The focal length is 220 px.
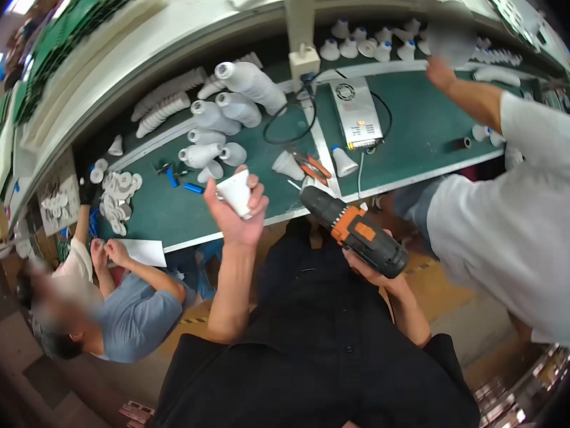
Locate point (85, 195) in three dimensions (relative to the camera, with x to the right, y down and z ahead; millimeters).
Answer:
(-879, -81, 663)

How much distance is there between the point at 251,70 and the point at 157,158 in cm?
54.2

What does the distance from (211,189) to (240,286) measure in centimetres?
18.2

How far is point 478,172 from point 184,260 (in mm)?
1615

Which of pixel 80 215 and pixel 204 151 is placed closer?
pixel 204 151

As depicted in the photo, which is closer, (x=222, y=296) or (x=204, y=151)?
(x=222, y=296)

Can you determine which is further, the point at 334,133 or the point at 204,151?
the point at 334,133

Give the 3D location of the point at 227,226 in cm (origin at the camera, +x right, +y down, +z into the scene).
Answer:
(-9.6, 2.1, 35.8)

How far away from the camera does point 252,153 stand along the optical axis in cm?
67.7

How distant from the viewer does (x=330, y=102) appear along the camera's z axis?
2.023ft

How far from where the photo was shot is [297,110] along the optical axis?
63.9 centimetres

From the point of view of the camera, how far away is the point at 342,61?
1.993ft

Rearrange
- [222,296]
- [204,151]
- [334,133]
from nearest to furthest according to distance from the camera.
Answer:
1. [222,296]
2. [204,151]
3. [334,133]

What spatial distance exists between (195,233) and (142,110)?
0.52 meters

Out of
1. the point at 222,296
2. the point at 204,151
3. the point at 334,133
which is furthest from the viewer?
the point at 334,133

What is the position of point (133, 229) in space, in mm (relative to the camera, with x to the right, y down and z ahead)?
(-635, 66, 758)

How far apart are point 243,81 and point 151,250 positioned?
71.8 cm

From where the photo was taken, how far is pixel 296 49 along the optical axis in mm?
356

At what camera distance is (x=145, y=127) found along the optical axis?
64.4cm

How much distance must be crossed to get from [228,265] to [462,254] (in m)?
0.61

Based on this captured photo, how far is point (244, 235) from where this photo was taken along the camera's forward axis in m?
0.37

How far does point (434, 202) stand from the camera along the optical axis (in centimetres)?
60.1

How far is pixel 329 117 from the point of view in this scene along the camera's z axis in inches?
24.76
